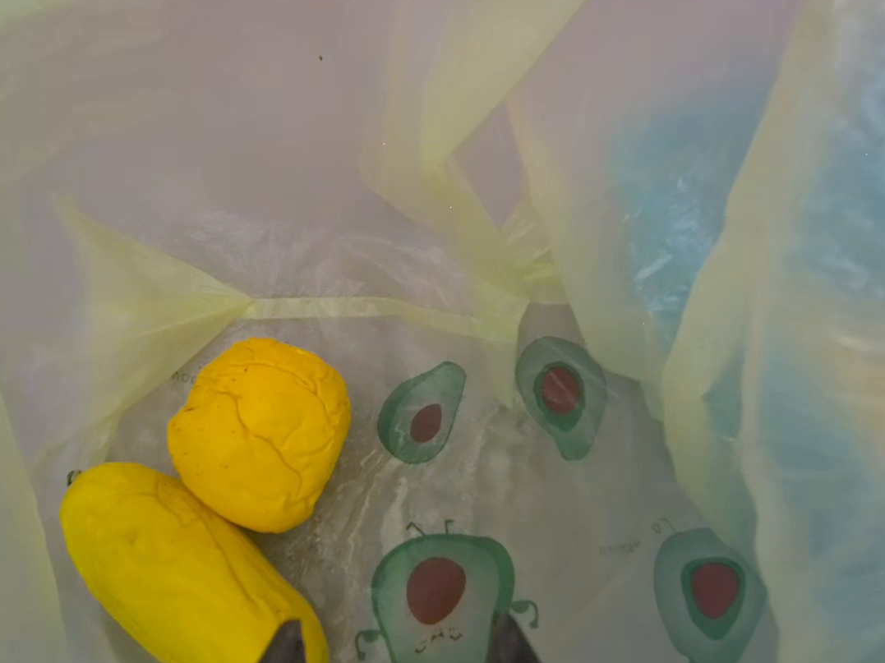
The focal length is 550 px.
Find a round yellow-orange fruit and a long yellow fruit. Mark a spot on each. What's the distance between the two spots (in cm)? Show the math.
Round yellow-orange fruit: at (262, 432), depth ≈ 20.7 cm
Long yellow fruit: at (180, 576), depth ≈ 19.3 cm
Difference across the image ≈ 5.1 cm
Depth difference = 20.7 - 19.3 = 1.4 cm
Distance = √(difference across the image² + depth difference²) = √(5.1² + 1.4²) = 5.3 cm
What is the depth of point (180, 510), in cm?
20.8
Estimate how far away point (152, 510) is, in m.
0.20
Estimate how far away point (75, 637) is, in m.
0.22
